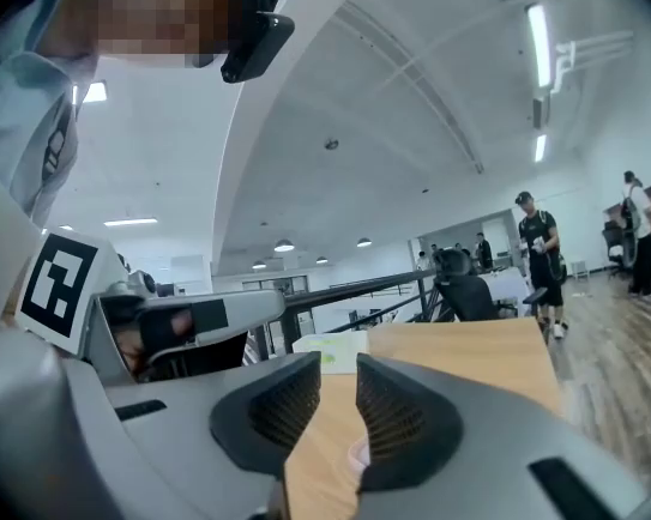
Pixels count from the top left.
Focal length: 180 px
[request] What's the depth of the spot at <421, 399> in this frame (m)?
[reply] around 0.055 metres
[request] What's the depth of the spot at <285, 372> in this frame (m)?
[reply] around 0.081 metres
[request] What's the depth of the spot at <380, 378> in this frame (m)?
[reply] around 0.082 metres
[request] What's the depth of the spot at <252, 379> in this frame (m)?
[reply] around 0.067 metres
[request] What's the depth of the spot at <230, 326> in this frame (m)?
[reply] around 0.114 metres
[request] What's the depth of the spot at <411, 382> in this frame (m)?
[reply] around 0.065 metres
